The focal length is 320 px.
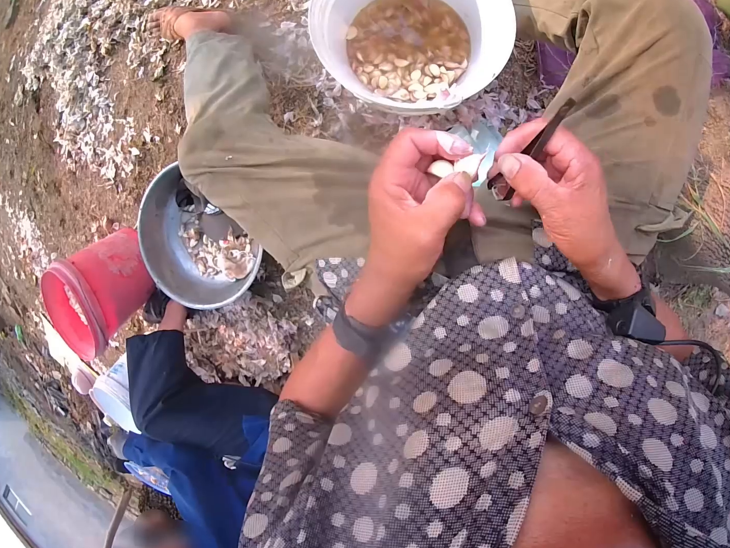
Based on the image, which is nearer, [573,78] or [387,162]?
[387,162]

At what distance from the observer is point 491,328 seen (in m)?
0.23

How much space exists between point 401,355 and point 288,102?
0.65 m

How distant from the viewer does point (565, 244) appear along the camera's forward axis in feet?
0.67

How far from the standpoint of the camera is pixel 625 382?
0.486 ft

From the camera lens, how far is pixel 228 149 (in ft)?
1.26

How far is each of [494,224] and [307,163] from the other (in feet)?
0.80

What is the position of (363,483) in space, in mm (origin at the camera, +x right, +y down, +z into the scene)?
(-3, 141, 182)

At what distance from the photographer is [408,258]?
0.742 feet

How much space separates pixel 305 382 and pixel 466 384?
7.27 inches

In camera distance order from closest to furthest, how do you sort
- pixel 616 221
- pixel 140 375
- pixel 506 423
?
1. pixel 506 423
2. pixel 616 221
3. pixel 140 375

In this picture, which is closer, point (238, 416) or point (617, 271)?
point (617, 271)

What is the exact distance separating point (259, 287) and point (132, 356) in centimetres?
43.8

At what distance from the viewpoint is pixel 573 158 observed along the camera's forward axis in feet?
0.61

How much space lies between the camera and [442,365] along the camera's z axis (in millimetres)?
227

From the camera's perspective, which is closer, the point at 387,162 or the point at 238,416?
the point at 387,162

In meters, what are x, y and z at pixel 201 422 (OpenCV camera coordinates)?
(-0.408, 0.362, 0.649)

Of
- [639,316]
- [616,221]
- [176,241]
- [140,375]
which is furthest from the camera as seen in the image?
[176,241]

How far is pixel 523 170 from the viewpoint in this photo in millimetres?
202

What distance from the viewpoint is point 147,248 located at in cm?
71.6

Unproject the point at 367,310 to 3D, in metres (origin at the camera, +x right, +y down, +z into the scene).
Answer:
(0.002, 0.031, 0.275)

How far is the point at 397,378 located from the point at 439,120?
1.826 ft

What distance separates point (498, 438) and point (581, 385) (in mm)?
66
